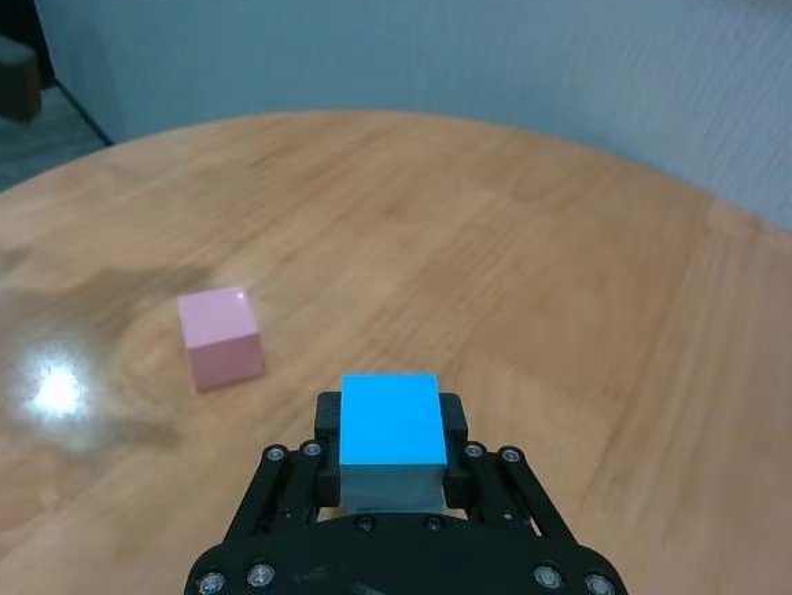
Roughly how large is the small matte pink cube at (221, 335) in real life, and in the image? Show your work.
Actual span ≈ 4.1 cm
Edge pixels: (211, 290), (231, 381)
Apparent span = sqrt((231 - 211)^2 + (381 - 290)^2) = 93 px
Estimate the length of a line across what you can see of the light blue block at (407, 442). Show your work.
Actual span ≈ 2.7 cm
Edge pixels: (341, 442), (444, 442)
Apparent span = 444 - 341 = 103 px
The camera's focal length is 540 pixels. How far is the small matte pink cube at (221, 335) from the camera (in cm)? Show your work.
Distance = focal length * actual span / apparent span = 540 * 4.1 / 93 = 23.8 cm
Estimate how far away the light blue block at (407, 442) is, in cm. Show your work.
Distance = focal length * actual span / apparent span = 540 * 2.7 / 103 = 14.2 cm
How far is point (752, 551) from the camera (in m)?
0.200
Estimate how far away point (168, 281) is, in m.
0.289
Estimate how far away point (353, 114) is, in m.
0.445
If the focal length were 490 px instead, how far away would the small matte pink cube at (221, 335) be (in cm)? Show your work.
Distance = focal length * actual span / apparent span = 490 * 4.1 / 93 = 21.6 cm
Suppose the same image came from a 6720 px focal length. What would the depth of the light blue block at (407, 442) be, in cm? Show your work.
Distance = focal length * actual span / apparent span = 6720 * 2.7 / 103 = 176.2 cm
